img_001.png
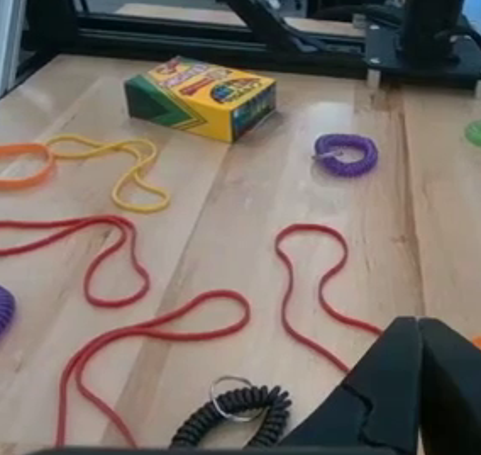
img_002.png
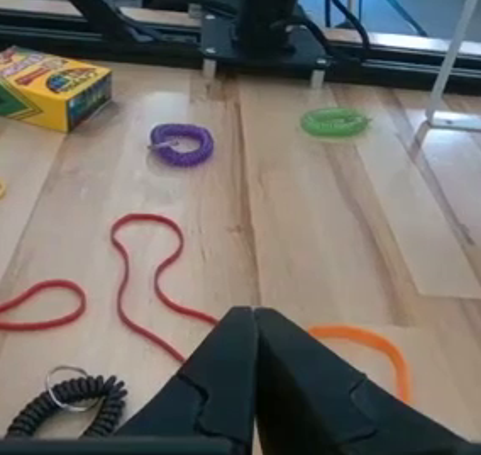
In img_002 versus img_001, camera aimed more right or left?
Right.

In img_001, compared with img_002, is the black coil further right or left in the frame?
Right.

